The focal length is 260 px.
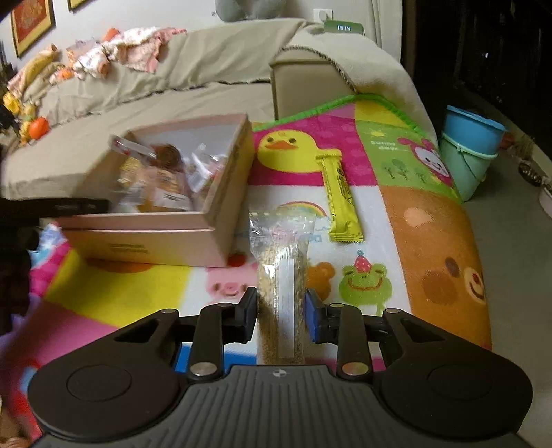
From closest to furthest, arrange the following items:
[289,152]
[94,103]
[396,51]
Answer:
[289,152], [396,51], [94,103]

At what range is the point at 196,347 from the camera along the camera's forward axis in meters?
0.066

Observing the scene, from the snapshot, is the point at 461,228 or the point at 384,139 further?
the point at 384,139

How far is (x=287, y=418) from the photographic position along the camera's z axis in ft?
0.135

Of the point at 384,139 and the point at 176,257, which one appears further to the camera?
the point at 384,139

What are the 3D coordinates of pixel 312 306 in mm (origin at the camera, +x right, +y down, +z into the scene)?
(14, 31, 106)

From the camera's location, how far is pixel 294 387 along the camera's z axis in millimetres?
51

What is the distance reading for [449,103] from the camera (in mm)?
796

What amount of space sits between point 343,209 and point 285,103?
0.284 m

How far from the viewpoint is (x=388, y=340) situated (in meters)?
0.074

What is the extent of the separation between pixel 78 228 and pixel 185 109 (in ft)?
2.177

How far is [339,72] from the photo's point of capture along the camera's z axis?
35.8 centimetres

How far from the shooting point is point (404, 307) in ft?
0.609

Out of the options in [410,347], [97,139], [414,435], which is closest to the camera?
[414,435]

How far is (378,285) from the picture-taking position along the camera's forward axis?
0.669 feet

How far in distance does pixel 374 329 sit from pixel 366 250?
0.509 ft

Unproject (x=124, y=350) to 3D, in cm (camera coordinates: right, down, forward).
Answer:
(-4.3, 3.3, 5.7)

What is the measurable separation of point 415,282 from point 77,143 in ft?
3.600

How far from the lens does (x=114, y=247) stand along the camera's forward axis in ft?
0.707

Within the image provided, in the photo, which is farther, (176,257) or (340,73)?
(340,73)

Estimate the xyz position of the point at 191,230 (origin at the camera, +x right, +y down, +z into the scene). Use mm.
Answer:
(-69, -2, 191)

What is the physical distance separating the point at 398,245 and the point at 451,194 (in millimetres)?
157

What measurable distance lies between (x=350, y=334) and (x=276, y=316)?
0.057 metres
